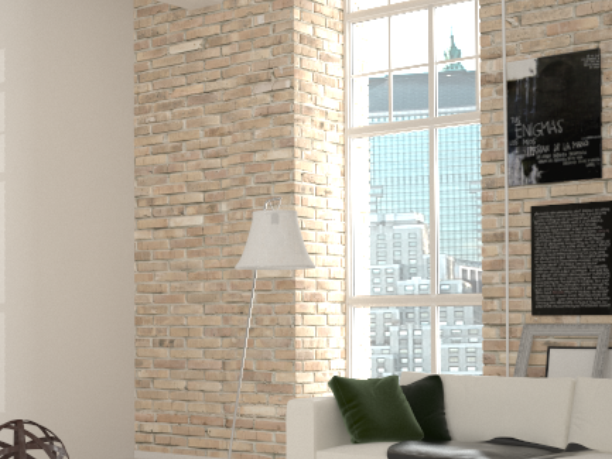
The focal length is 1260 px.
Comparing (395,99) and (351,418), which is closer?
(351,418)

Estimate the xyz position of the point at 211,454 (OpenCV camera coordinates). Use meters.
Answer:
(-0.71, 1.70, 9.46)

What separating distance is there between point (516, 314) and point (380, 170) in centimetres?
189

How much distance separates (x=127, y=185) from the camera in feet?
32.8

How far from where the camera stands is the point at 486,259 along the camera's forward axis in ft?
27.2

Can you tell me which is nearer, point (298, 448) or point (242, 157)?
point (298, 448)

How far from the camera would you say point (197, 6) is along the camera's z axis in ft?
31.9

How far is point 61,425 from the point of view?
30.3 ft

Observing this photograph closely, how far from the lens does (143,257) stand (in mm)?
9954

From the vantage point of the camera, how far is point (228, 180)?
31.2 ft

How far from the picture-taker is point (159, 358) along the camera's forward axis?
9.82 meters

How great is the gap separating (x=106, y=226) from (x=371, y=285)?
2081 millimetres

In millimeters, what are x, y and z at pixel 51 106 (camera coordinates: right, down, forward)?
(-1900, -927, 9342)

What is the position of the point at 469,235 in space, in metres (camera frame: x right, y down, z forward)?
(1.13, 0.05, 9.15)

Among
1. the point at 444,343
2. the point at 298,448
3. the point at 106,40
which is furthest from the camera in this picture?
the point at 106,40

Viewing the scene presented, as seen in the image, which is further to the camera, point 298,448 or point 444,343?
point 444,343

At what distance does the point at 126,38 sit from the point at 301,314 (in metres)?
2.71

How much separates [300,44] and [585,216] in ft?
8.34

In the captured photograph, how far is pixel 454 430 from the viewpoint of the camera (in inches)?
268

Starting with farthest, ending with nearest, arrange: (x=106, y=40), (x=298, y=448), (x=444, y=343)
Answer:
(x=106, y=40)
(x=444, y=343)
(x=298, y=448)

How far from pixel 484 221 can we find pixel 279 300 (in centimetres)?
167

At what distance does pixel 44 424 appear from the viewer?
9.10 meters

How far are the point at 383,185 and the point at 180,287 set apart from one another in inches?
67.6
